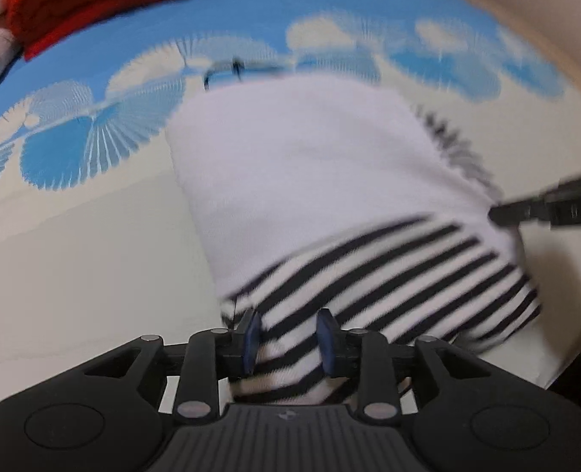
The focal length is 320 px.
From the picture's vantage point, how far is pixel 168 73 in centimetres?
41.6

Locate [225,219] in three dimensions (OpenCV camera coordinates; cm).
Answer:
(-3.5, -0.9, 17.0)

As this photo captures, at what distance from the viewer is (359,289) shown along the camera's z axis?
154mm

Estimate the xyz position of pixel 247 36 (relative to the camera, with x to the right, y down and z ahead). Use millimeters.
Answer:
(-75, -349, 476)

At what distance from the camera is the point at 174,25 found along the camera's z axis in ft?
1.695

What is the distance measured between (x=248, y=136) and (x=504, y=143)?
1.250 ft

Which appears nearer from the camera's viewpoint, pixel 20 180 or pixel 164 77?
pixel 20 180

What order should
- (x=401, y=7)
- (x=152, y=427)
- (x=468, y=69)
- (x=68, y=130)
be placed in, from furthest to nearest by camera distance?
1. (x=401, y=7)
2. (x=468, y=69)
3. (x=68, y=130)
4. (x=152, y=427)

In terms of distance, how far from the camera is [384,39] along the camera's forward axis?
494mm

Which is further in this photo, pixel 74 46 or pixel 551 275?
pixel 74 46

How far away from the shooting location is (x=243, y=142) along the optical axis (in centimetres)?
18.6

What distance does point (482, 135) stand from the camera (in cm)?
36.8

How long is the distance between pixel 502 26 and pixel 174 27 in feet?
3.015

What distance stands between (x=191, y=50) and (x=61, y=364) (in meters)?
0.492

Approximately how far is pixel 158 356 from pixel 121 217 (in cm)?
24.5

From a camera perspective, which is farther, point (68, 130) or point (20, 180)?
point (68, 130)

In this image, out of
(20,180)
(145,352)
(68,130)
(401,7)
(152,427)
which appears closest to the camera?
(152,427)

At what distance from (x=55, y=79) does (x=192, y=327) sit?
0.571 meters

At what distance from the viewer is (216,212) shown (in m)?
0.173

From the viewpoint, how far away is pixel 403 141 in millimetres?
211

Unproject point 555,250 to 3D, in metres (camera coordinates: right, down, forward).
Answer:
(0.316, 0.016, 0.281)

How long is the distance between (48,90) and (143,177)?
0.371m

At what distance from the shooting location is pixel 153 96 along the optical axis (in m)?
0.385
